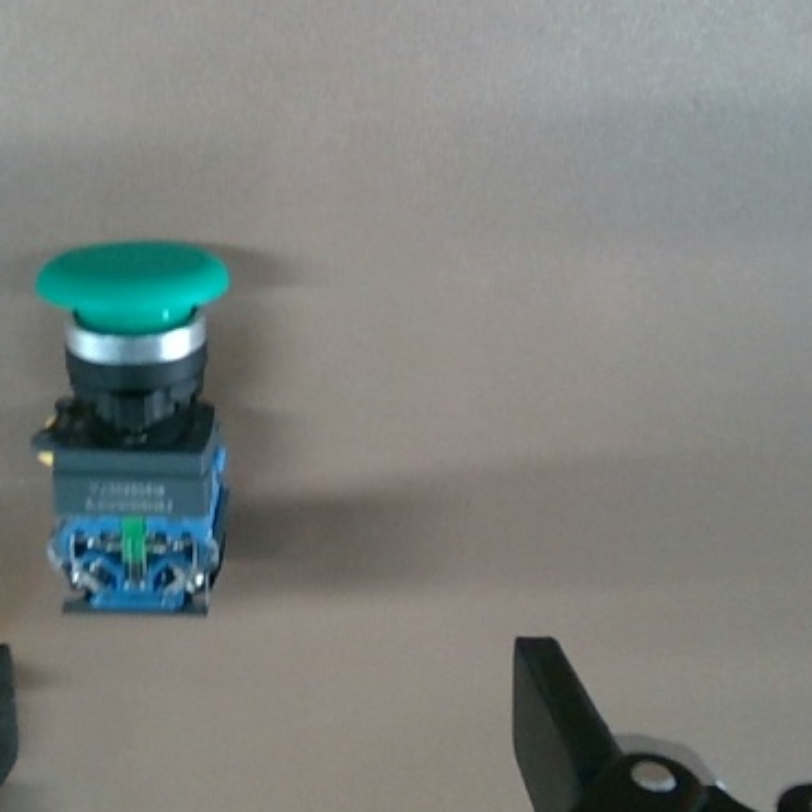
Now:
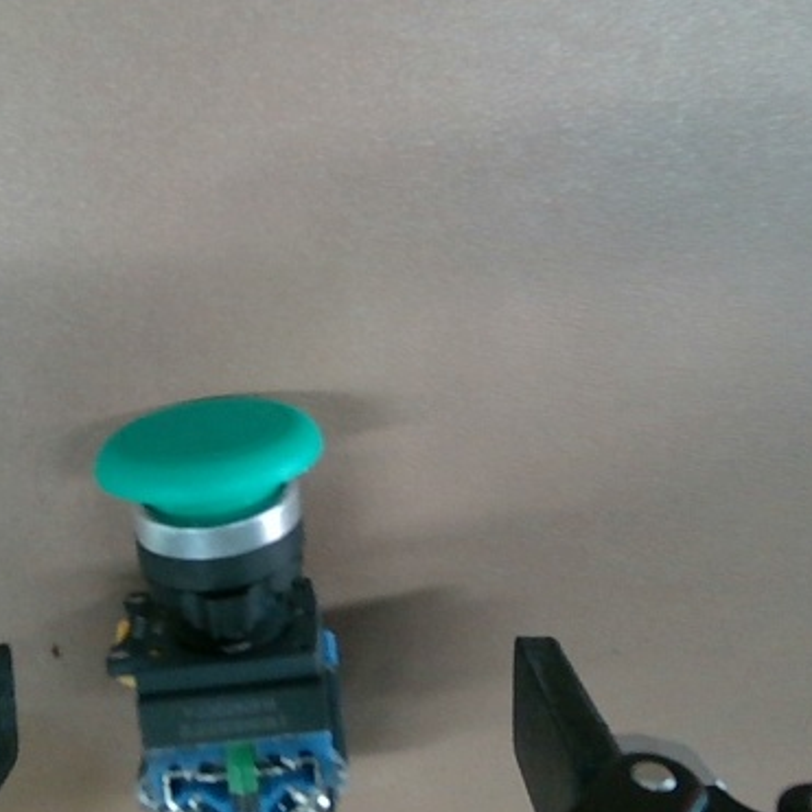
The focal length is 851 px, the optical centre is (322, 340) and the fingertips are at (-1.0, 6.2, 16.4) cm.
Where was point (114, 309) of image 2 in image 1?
[73, 158]
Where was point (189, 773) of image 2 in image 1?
[91, 540]
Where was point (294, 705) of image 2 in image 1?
[180, 495]
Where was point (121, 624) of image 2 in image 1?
[50, 418]
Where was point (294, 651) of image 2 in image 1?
[185, 451]
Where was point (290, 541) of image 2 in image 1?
[192, 360]
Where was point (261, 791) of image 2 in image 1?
[148, 562]
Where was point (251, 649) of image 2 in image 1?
[148, 442]
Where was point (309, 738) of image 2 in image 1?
[191, 524]
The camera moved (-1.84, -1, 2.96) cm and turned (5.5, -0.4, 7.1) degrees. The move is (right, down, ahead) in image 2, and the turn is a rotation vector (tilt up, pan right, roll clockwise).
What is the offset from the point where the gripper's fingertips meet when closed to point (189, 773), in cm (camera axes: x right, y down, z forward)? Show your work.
In image 1: (91, 540)
Lens distortion: small
Without the rotation = (91, 540) rotated by (-5.5, 0.4, -7.1) degrees = (123, 656)
Shift in y = 656 - 773 = -117 px
Pixels from centre = 656 - 340 = 316 px
Depth = (focal length * move down - pixels from centre * move ahead) / shift = (851 * (-1) - 316 * 2.96) / (-117) = (-851 - 935.36) / (-117) = -1786.36 / (-117) = 15.3 cm
Right of the camera = (x - centre x) * depth / focal length = (189 - 322) * 15.3 / 851 = -2.4 cm
Down from the camera = (y - centre y) * depth / focal length = (773 - 340) * 15.3 / 851 = 7.8 cm
Offset = (right, down, depth) - fingertips = (-2.4, 7.8, 15.3) - (-1.0, 6.2, 16.4) = (-1.4, 1.6, -1.1) cm
Between the fingers? maybe
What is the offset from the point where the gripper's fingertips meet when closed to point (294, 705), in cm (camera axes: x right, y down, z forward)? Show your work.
In image 1: (180, 495)
Lens distortion: small
Without the rotation = (180, 495) rotated by (-5.5, 0.4, -7.1) degrees = (209, 597)
Shift in y = 597 - 705 = -108 px
Pixels from centre = 597 - 340 = 257 px
Depth = (focal length * move down - pixels from centre * move ahead) / shift = (851 * (-1) - 257 * 2.96) / (-108) = (-851 - 760.72) / (-108) = -1611.72 / (-108) = 14.9 cm
Right of the camera = (x - centre x) * depth / focal length = (294 - 322) * 14.9 / 851 = -0.5 cm
Down from the camera = (y - centre y) * depth / focal length = (705 - 340) * 14.9 / 851 = 6.4 cm
Offset = (right, down, depth) - fingertips = (-0.5, 6.4, 14.9) - (-1.0, 6.2, 16.4) = (0.5, 0.2, -1.5) cm
Between the fingers? yes
